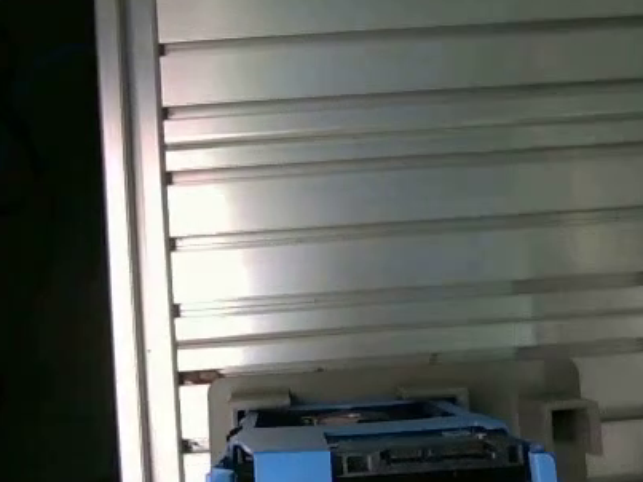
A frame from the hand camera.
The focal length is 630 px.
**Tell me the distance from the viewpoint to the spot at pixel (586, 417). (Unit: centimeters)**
33.4cm

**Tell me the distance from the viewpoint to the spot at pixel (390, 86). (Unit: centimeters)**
39.3cm

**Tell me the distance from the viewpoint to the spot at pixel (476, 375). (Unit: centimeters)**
37.1cm

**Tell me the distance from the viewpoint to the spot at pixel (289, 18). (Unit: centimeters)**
39.4cm

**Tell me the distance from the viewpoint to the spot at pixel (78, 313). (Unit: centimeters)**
116.1cm

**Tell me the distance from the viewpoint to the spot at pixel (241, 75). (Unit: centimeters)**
38.8cm

